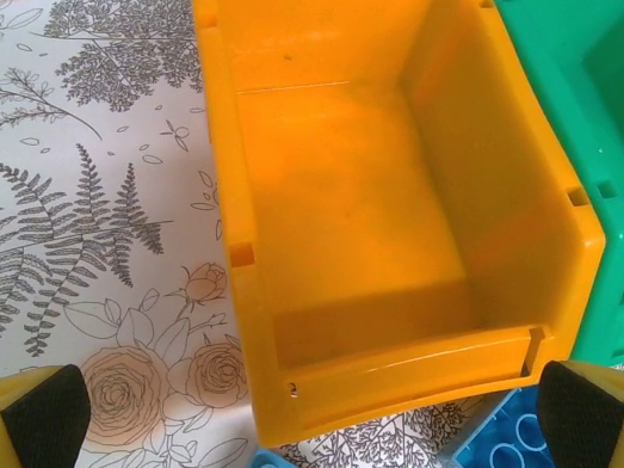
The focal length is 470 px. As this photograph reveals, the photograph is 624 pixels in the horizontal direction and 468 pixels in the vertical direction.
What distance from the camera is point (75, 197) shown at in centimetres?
21.6

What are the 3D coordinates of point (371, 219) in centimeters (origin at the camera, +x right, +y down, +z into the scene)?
(2.9, -0.7, 22.9)

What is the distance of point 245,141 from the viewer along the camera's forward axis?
235mm

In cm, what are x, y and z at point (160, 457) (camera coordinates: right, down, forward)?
(-5.9, 8.8, 18.3)

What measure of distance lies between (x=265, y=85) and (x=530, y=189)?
14.2cm

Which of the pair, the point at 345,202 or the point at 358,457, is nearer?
the point at 358,457

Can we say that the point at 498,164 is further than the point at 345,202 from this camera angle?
No

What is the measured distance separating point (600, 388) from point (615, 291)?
0.11m

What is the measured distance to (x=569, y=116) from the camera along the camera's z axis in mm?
170

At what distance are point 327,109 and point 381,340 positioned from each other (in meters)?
0.12

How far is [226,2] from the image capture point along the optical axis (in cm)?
19.0

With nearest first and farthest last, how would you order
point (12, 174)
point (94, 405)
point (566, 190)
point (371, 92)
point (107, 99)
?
point (566, 190), point (94, 405), point (12, 174), point (107, 99), point (371, 92)

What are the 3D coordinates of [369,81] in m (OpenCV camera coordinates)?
(0.032, -0.085, 0.258)

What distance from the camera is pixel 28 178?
0.707 ft

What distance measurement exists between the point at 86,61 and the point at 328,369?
0.20 meters

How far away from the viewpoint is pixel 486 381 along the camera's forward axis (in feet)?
0.59

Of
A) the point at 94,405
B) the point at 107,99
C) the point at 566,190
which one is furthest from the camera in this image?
the point at 107,99

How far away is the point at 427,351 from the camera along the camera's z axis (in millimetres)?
169

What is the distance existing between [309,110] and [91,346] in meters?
0.15

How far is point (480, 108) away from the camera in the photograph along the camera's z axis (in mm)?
200

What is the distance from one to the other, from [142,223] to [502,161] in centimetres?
16.2

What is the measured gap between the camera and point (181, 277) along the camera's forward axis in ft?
0.69

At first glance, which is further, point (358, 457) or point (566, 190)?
point (358, 457)
